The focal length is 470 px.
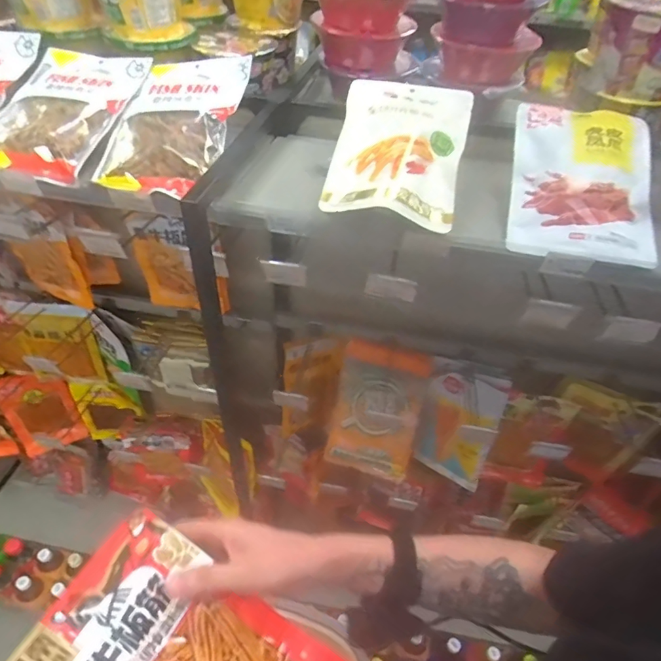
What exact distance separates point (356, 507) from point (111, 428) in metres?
0.69

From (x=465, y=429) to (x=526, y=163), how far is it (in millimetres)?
412

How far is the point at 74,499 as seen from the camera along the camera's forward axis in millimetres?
1448

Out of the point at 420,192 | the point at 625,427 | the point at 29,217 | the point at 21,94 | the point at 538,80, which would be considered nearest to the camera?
the point at 420,192

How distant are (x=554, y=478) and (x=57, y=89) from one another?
117.4 cm

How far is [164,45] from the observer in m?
0.72

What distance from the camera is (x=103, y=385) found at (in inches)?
46.16

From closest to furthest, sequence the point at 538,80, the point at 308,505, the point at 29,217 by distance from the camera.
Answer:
the point at 29,217 → the point at 308,505 → the point at 538,80

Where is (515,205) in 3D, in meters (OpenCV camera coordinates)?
(0.226, -0.153, 0.578)

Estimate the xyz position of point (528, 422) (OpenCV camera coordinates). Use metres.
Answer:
(0.395, 0.185, 0.940)

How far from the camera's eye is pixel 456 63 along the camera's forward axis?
79.1 centimetres

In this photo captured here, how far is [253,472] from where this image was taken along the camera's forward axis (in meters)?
1.13

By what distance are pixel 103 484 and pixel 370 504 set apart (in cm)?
81.3

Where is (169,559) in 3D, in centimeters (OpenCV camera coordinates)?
(-13.5, 19.2, 40.0)

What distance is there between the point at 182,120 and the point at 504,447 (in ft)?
2.77

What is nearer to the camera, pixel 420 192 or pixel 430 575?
pixel 430 575

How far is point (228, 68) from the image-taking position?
26.00 inches

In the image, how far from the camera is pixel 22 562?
1282mm

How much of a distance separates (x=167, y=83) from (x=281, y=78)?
0.891 ft

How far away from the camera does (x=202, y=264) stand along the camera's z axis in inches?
22.21

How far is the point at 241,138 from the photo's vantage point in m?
0.64

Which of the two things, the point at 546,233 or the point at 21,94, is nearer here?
the point at 546,233

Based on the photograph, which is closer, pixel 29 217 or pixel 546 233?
pixel 546 233
